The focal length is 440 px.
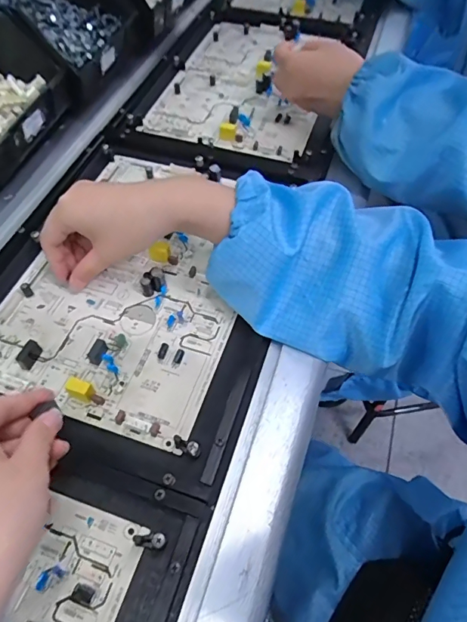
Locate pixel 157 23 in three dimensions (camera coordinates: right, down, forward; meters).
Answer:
(-0.096, -0.363, 0.553)

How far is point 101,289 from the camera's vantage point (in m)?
0.395

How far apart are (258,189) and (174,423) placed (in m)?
0.186

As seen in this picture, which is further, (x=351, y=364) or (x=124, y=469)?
(x=351, y=364)

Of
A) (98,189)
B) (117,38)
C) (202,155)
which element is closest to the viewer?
(98,189)

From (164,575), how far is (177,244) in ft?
0.892

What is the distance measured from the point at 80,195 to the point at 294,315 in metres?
0.191

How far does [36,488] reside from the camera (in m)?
0.224

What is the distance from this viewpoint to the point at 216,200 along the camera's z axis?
1.101 ft

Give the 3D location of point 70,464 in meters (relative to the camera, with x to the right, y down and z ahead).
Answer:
(-0.114, 0.108, 0.308)

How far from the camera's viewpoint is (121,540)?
0.933 ft

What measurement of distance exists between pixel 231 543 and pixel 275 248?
0.196m

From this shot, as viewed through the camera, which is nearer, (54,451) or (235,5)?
(54,451)

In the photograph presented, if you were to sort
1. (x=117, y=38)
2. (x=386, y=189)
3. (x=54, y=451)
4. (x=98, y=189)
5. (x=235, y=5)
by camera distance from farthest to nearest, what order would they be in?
(x=235, y=5) > (x=117, y=38) > (x=386, y=189) > (x=98, y=189) > (x=54, y=451)

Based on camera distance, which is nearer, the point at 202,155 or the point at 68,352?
the point at 68,352

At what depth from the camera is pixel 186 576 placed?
0.898 feet

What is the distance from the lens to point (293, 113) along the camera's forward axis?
54.0 cm

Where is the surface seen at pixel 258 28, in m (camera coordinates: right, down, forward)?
(0.037, -0.421, 0.653)

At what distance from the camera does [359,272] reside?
0.318m

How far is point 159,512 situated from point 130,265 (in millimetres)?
217

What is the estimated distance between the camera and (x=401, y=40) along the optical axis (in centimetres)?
67.4

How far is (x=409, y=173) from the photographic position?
1.328 ft

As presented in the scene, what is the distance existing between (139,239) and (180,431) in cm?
15.1
